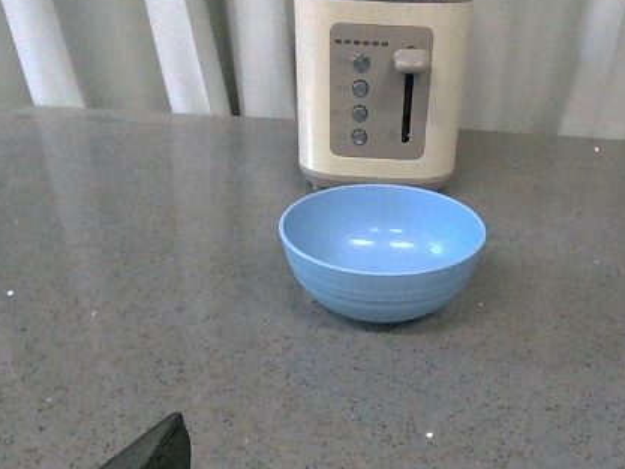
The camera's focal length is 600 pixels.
Prompt: What distance along the pointing axis separates the jaws from the blue bowl near (379, 252)?
[A] 21.7 cm [B] 33.0 cm
Response: [B]

Prompt: In the left-right direction, how far is the blue bowl near (379, 252) from the fingers?
Response: left by 0.6 cm

